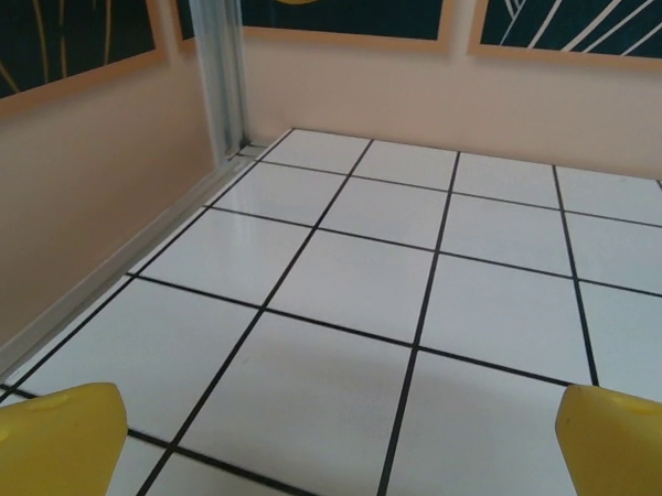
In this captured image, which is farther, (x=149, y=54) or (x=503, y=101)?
(x=503, y=101)

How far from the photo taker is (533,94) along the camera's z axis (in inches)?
17.34

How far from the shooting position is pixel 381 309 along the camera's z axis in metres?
0.285

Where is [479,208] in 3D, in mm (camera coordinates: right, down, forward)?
(133, -35, 388)

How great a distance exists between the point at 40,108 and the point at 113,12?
0.112 m

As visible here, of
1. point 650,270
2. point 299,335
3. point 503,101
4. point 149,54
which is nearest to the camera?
point 299,335

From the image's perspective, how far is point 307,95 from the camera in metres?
0.515

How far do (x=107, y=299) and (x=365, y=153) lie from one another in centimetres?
30.1

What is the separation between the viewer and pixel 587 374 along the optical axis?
24.4 centimetres

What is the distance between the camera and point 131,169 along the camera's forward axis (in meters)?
0.404

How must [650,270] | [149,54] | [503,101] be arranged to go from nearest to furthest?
[650,270], [149,54], [503,101]

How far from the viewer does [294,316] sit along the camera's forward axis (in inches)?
11.02

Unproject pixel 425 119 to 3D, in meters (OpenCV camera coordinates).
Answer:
(0.106, -0.144, 0.488)

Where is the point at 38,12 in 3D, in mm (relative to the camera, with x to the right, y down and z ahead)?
(-203, -163, 301)

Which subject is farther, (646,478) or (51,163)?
(51,163)

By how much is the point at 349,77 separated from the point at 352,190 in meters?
0.155

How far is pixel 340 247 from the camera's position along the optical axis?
1.114 feet

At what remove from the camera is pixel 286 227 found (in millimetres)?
362

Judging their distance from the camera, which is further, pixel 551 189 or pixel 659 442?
pixel 551 189

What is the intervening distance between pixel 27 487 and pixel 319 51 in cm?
49.0

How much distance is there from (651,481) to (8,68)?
1.234 feet

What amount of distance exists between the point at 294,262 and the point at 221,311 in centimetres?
6.9

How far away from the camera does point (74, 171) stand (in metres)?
0.345
